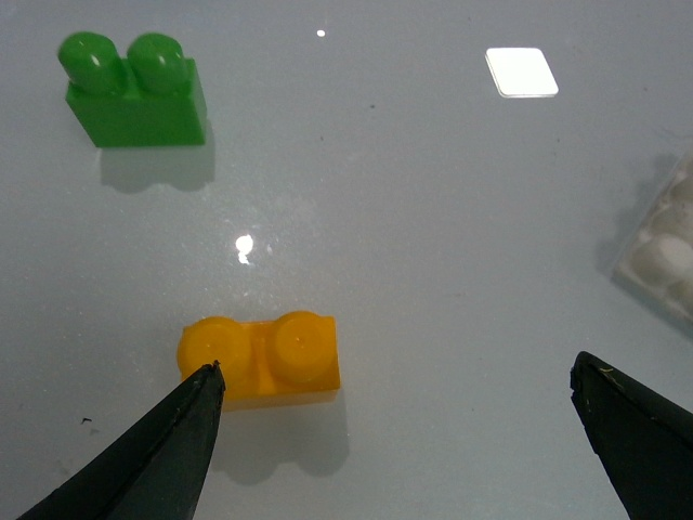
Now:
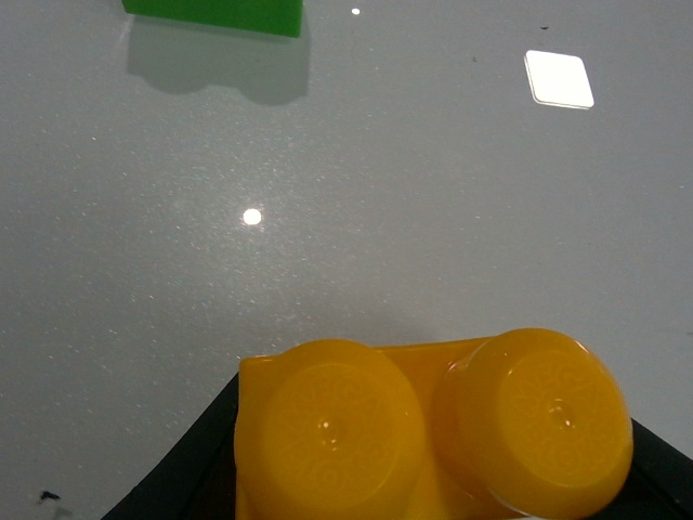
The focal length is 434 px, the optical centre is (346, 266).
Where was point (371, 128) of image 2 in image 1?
[255, 195]
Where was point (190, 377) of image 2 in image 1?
[154, 355]
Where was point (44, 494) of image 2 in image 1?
[84, 419]
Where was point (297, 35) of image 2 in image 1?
[204, 143]
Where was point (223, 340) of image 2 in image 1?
[171, 333]
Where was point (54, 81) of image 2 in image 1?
[60, 197]
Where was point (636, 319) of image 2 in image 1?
[426, 290]
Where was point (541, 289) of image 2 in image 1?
[364, 280]
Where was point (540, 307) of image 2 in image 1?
[363, 291]
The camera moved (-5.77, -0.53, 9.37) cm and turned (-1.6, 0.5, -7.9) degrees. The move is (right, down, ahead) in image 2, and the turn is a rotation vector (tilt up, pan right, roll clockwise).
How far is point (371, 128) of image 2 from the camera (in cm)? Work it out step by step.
Match in image 1: (255, 195)
Lens distortion: small
Corrected for the turn = (255, 195) rotated by (1.6, -0.5, 7.9) degrees = (262, 170)
Shift in x = 262 - 371 = -109 px
Pixels from centre = 262 - 346 = -84 px
Depth = (focal length * move right - pixels from centre * move ahead) / shift = (434 * (-5.77) - (-84) * 9.37) / (-109) = (-2504.18 - (-787.08)) / (-109) = -1717.1 / (-109) = 15.8 cm
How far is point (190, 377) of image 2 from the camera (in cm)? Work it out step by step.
Match in image 1: (154, 355)
Lens distortion: small
Corrected for the turn = (154, 355) rotated by (1.6, -0.5, 7.9) degrees = (141, 315)
Shift in y = 315 - 377 = -62 px
Pixels from centre = 315 - 266 = 49 px
Depth = (focal length * move down - pixels from centre * move ahead) / shift = (434 * (-0.53) - 49 * 9.37) / (-62) = (-230.02 - 459.13) / (-62) = -689.15 / (-62) = 11.1 cm
